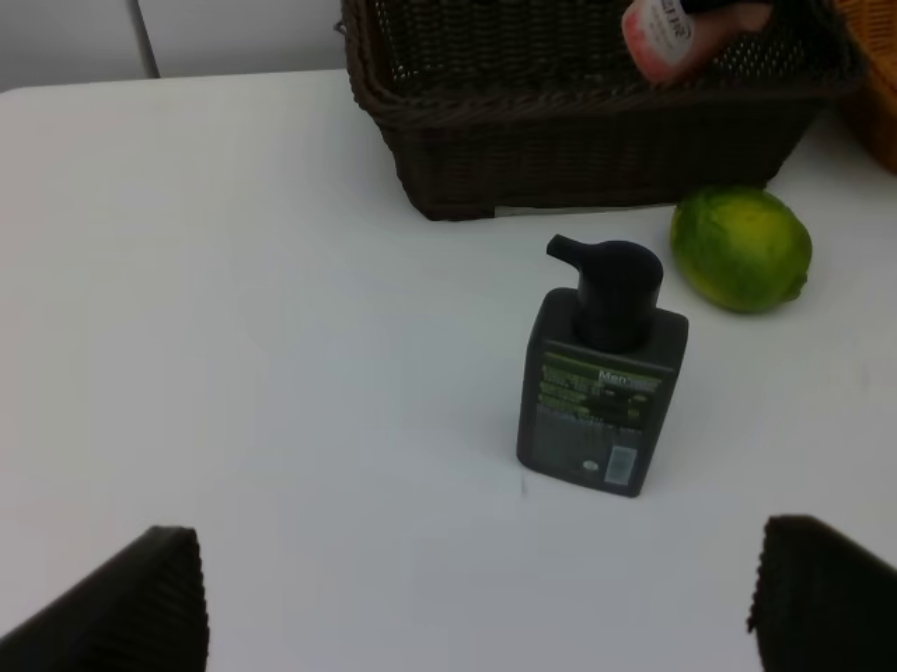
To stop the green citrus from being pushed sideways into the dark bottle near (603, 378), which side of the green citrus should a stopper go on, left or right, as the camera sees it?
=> Left.
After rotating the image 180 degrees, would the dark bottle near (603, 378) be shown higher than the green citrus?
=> Yes.
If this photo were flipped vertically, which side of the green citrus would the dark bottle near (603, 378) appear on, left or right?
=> Left.
